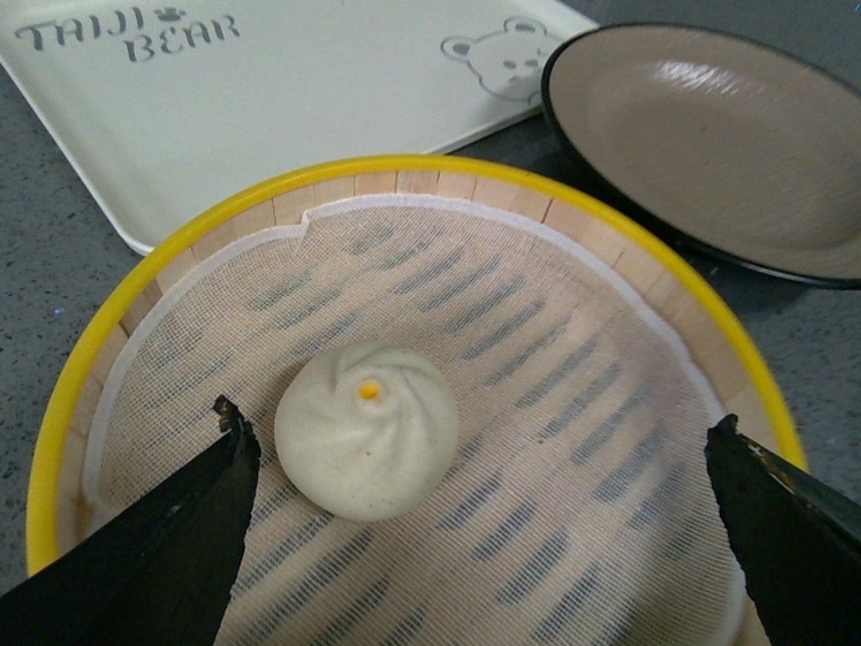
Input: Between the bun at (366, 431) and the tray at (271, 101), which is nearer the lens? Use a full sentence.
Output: The tray at (271, 101) and the bun at (366, 431) differ in depth, and the closer of them is the bun.
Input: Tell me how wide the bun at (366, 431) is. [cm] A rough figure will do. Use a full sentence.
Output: Width-wise, the bun at (366, 431) comes in at 5 centimetres.
